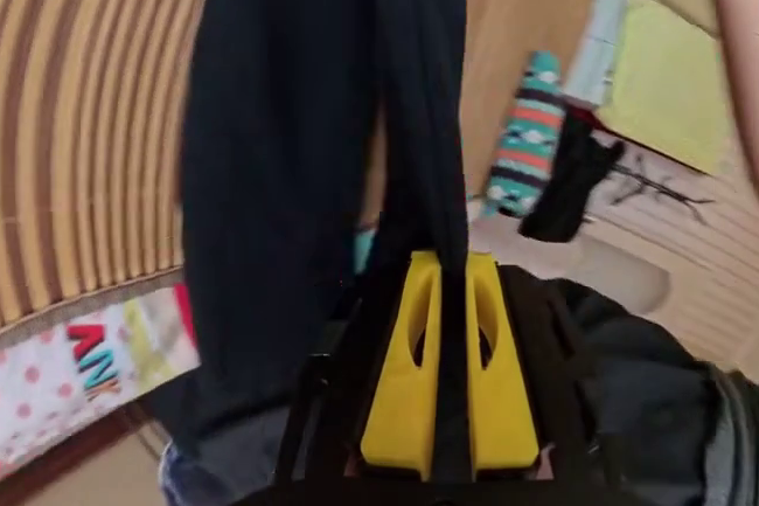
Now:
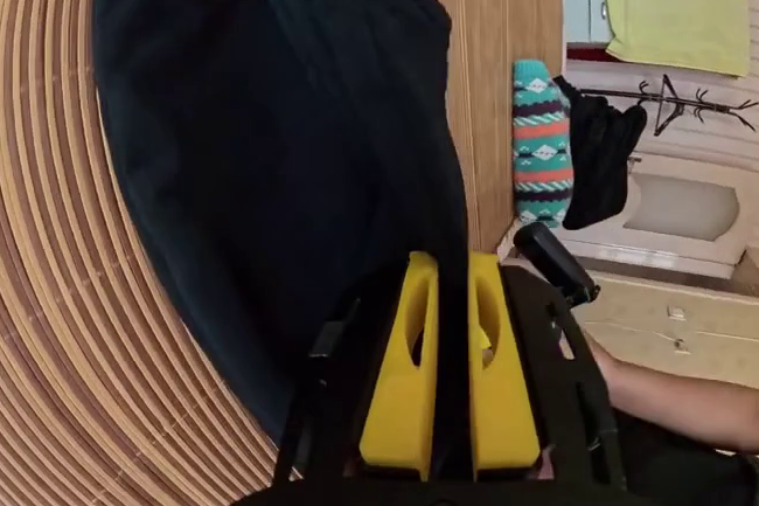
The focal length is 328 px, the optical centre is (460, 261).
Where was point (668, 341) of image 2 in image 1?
hidden
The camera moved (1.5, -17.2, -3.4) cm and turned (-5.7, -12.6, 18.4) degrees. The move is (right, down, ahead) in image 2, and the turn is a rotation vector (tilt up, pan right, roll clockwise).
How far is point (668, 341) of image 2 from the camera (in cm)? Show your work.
Match in image 1: hidden, so can't triangulate
Estimated depth ~ 138.3 cm
